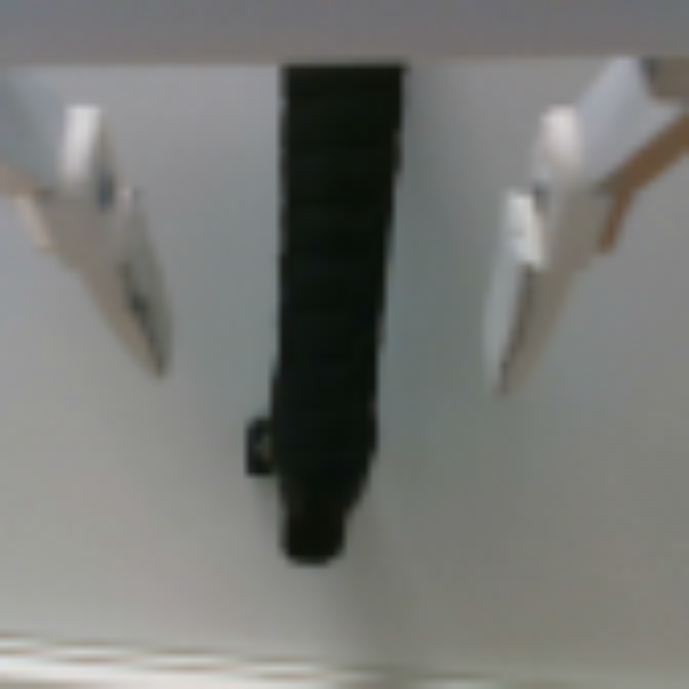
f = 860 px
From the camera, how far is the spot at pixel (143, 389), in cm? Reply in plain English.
In this image, the depth of the spot at pixel (143, 389) is roughly 35.7 cm.

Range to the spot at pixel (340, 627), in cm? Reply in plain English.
The estimated depth of the spot at pixel (340, 627) from the camera is 38.8 cm.

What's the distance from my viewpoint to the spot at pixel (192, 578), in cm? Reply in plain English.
The range from the camera to the spot at pixel (192, 578) is 38.1 cm.

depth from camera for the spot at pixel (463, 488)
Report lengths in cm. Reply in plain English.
Looking through the camera, the spot at pixel (463, 488) is about 36.9 cm away.

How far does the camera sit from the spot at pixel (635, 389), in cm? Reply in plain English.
The camera is separated from the spot at pixel (635, 389) by 35.6 cm.

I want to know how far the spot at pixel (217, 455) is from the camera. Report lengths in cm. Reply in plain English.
The distance between the lens and the spot at pixel (217, 455) is 36.5 cm.

